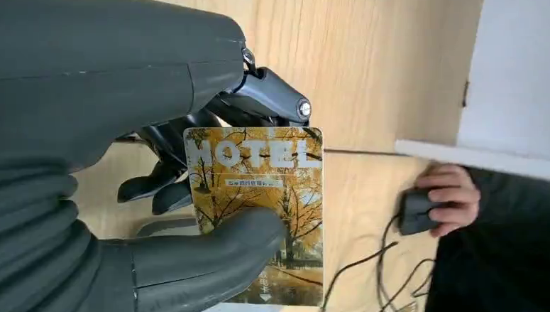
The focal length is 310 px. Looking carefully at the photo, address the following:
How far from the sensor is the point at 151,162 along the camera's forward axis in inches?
7.30

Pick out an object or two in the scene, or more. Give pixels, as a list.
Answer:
- card (266,183)

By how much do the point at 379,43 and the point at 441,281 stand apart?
668 mm

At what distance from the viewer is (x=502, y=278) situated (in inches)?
24.38

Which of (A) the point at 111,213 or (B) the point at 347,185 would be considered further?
(B) the point at 347,185

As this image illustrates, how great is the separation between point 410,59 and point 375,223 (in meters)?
0.191

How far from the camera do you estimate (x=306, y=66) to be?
0.794ft

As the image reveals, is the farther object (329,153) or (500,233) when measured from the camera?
(500,233)

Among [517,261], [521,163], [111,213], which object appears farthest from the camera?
[517,261]

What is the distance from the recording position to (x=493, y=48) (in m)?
0.402

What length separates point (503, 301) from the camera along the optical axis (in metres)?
0.619

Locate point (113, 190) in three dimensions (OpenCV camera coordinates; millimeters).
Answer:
(-91, 19, 175)

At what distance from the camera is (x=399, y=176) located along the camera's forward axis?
365 mm

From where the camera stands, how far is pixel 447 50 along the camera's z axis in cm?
38.0

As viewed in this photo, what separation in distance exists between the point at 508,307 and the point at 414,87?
586mm

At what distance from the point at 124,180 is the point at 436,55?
0.369 metres

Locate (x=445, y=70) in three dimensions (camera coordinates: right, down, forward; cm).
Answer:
(22.3, -11.2, 38.8)

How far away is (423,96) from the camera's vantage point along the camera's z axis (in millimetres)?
367
